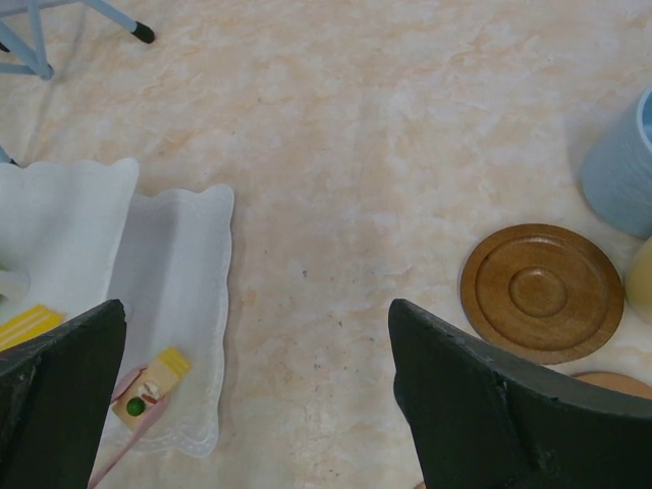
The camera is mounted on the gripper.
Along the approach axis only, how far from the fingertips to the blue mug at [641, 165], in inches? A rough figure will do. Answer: Approx. 6 inches.
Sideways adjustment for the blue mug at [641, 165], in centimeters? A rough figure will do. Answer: 25 centimeters right.
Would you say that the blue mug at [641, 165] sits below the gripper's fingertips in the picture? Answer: No.
